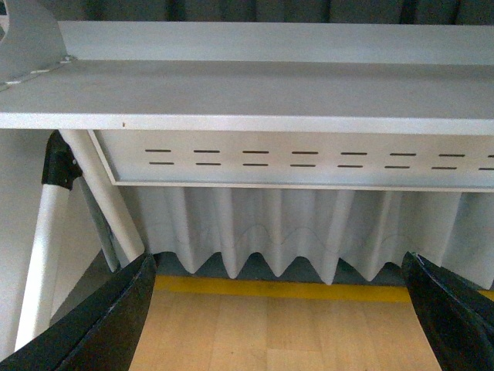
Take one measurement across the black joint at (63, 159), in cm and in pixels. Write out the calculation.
True size ≈ 5.1 cm
Opposite edges: (44, 157), (77, 162)
Size in the image = √((77 - 44)² + (162 - 157)²) = 33 px
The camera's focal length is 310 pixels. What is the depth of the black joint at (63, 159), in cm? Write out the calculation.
Depth = focal length × true size / size in the image = 310 × 5.1 / 33 = 47.9 cm
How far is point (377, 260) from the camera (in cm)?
77.3
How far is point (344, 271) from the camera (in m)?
0.84
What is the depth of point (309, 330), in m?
0.70
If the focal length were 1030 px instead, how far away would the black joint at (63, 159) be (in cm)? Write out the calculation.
Depth = focal length × true size / size in the image = 1030 × 5.1 / 33 = 159.2 cm
